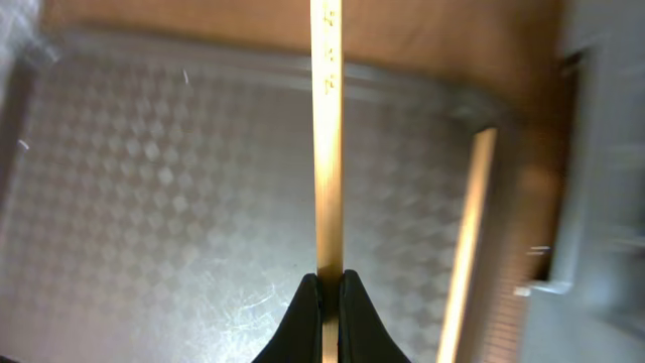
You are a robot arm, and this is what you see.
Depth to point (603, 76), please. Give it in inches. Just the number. 7.0
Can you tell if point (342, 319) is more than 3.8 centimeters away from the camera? Yep
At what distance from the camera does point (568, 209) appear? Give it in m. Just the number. 0.188
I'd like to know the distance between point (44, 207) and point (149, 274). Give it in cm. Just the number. 11.5
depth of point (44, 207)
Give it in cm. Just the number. 27.8
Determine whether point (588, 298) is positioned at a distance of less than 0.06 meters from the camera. Nope
